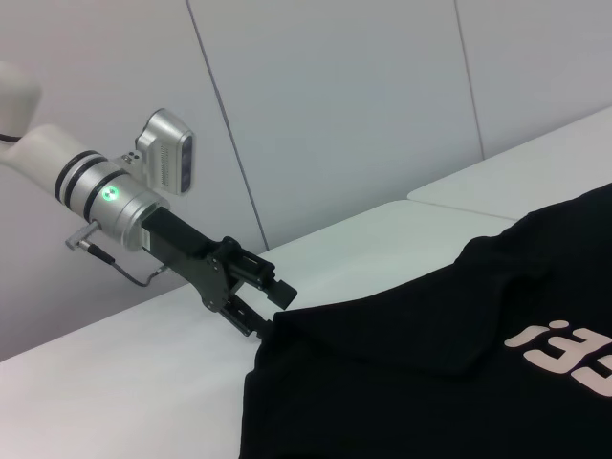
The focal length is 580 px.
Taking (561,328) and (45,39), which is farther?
(45,39)

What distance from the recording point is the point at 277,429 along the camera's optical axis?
40.4 centimetres

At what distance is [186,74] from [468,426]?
621 millimetres

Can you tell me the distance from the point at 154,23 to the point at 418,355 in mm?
578

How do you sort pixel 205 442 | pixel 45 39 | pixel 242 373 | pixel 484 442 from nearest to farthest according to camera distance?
pixel 484 442 < pixel 205 442 < pixel 242 373 < pixel 45 39

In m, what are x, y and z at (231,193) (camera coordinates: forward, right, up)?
(0.861, -0.119, 0.055)

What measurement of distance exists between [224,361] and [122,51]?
0.46 meters

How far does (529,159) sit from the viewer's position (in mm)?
884

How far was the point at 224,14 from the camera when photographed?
80.6 centimetres

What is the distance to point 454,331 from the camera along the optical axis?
46.9 cm

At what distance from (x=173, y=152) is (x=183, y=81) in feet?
0.93

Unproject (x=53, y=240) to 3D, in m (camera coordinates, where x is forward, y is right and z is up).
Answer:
(0.790, -0.350, -0.013)

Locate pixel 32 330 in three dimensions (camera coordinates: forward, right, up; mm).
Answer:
(806, -384, -137)

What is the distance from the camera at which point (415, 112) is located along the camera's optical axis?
0.93m

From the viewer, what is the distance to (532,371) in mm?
395

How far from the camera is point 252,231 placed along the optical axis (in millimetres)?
884

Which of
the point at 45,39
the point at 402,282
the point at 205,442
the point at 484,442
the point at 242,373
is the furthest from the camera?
the point at 45,39

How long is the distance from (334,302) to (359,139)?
383 mm

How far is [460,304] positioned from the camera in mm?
506

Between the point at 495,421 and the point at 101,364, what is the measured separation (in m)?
0.42

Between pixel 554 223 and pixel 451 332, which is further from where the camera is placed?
pixel 554 223

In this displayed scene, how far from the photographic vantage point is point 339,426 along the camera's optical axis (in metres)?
0.39

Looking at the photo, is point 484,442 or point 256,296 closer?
point 484,442
